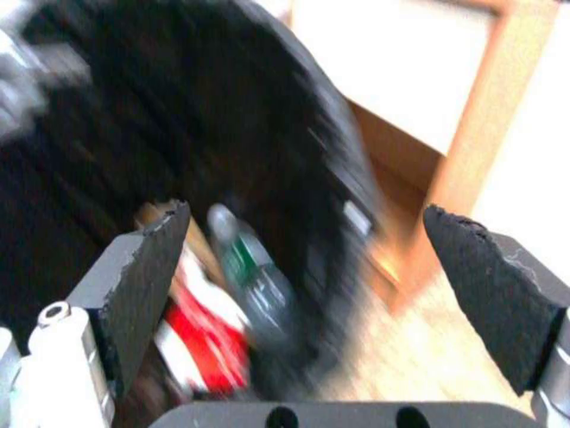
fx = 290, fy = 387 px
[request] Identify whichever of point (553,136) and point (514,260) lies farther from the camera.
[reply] Point (553,136).
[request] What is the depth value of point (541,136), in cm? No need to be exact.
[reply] 59 cm.
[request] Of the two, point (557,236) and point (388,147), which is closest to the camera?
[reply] Point (557,236).
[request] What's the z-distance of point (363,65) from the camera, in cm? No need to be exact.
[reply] 48 cm.
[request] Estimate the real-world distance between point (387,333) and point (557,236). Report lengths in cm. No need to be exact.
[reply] 41 cm.
